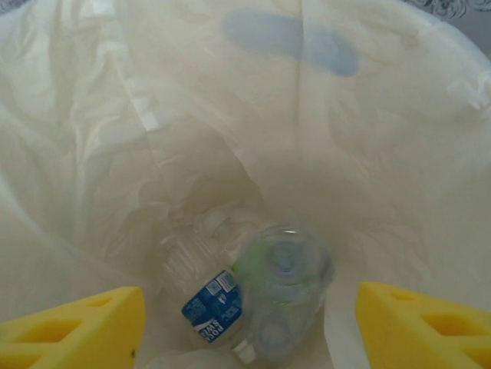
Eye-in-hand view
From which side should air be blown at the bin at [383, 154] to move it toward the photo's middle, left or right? Right
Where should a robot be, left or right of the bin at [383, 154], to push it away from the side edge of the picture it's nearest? Right
